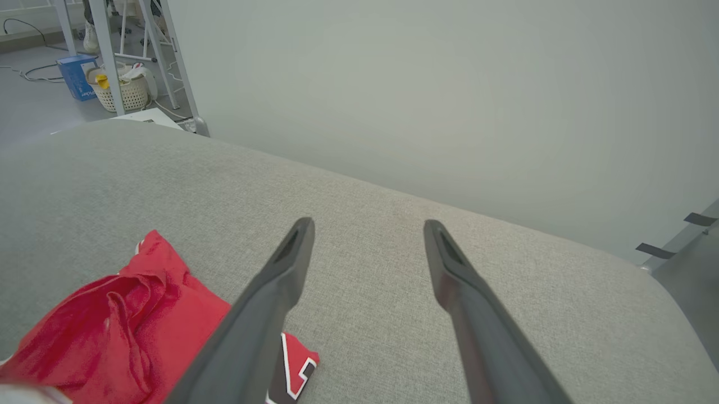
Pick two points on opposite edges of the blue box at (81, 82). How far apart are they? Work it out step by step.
Actual size ≈ 19.4 cm
Endpoints: (75, 56), (85, 99)
Size in pixels = √((85 - 75)² + (99 - 56)²) = 44 px
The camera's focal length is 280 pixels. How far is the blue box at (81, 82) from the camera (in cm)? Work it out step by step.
Distance from the camera = focal length × actual size / size in pixels = 280 × 19.4 / 44 = 123.5 cm
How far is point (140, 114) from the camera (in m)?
0.91
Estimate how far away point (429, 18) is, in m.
0.42
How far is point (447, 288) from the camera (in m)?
0.08
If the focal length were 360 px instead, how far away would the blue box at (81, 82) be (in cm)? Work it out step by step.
Distance from the camera = focal length × actual size / size in pixels = 360 × 19.4 / 44 = 158.7 cm
